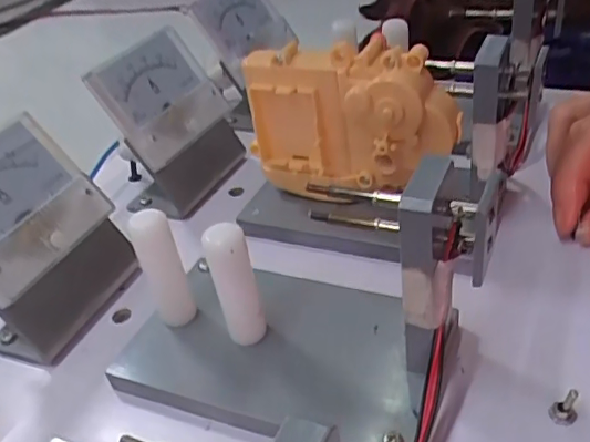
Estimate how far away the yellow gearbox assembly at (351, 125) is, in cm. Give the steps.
Edges: (251, 116), (462, 116)
Physical size: about 9.7 cm
Size in pixels = 462 - 251 = 211 px
Focal length: about 620 px
Depth = focal length * physical size / size in pixels = 620 * 9.7 / 211 = 28.5 cm
